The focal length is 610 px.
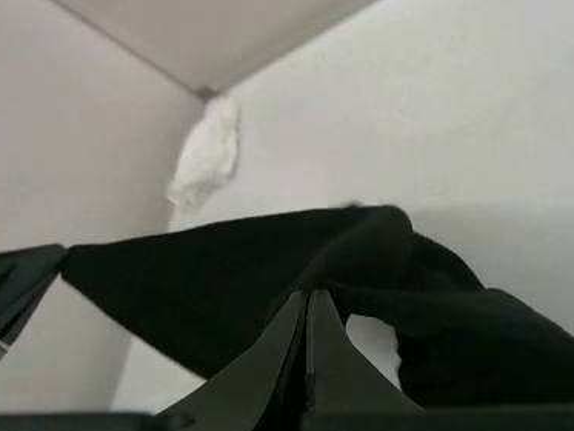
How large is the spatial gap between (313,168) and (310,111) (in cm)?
9.9

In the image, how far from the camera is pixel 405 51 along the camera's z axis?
66.2cm

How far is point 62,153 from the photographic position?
93.3 cm

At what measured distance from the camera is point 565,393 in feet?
1.066

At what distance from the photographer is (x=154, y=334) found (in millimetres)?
373

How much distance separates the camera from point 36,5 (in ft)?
3.101

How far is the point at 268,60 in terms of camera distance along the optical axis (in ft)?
3.069

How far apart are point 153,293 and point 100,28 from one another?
73.0 centimetres

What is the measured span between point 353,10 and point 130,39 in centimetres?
39.5

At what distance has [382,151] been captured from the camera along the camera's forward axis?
2.028 ft

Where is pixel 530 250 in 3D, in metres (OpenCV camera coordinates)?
(0.179, 0.025, 0.433)

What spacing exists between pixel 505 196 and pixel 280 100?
432 mm

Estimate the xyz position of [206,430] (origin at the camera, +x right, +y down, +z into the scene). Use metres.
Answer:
(-0.009, 0.025, 0.072)

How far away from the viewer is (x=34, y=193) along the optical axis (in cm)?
89.4

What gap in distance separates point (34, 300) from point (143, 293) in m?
0.111

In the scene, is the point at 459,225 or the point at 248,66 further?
the point at 248,66

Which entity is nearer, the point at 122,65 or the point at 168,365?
the point at 168,365

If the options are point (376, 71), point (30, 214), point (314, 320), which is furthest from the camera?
point (30, 214)

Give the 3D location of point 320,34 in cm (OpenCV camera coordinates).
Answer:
(4.7, -24.7, 83.2)

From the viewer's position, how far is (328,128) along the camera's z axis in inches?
28.20

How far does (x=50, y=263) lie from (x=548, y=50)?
434 mm

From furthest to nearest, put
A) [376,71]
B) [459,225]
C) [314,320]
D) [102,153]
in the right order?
[102,153]
[376,71]
[459,225]
[314,320]

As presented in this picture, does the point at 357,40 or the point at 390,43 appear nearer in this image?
the point at 390,43
